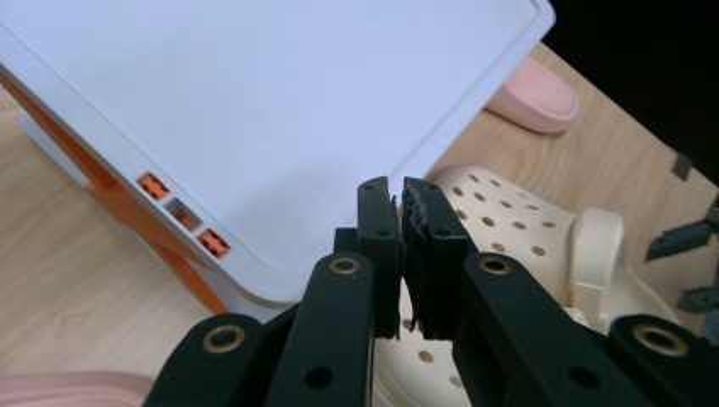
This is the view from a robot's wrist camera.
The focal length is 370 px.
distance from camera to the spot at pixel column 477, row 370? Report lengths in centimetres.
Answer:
The depth is 7.1 cm.
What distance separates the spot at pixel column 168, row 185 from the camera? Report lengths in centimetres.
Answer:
Estimated at 11.5 cm.
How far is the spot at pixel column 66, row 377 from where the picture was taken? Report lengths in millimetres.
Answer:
223 mm or so.
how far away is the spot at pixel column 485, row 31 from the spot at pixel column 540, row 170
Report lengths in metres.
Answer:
Straight line: 0.258 m.
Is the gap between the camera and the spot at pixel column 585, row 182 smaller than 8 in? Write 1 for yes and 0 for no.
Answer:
0
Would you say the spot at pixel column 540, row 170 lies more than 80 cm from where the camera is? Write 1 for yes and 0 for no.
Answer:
0
